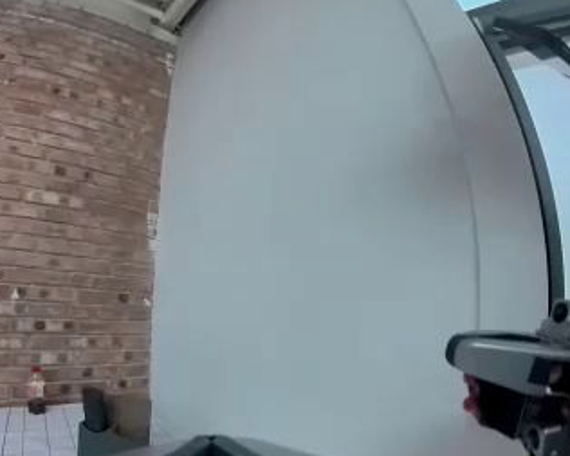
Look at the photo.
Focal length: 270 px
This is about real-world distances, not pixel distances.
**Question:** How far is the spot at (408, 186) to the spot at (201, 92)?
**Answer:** 91.5cm

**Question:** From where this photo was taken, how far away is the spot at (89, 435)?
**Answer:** 36.0cm

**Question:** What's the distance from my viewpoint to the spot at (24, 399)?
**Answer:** 51.1cm

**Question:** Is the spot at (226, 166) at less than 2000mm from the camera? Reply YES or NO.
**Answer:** YES

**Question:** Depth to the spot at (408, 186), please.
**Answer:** 48.9cm

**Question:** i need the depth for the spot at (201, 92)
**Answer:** 106.8cm

